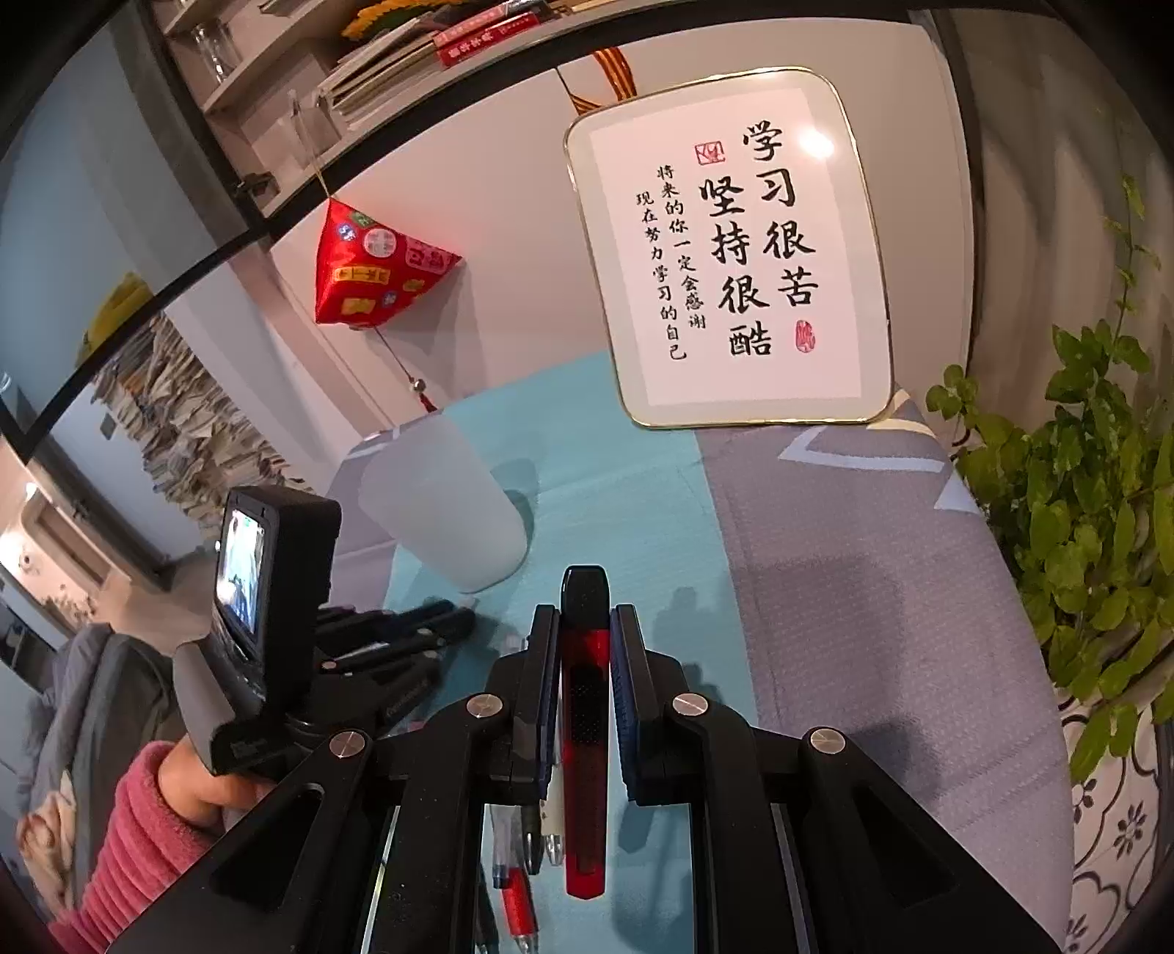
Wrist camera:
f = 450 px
> Looking at this picture, how long is the frosted plastic cup?
4.6 inches.
> Would you mind estimating how wide the frosted plastic cup is?
2.7 inches.
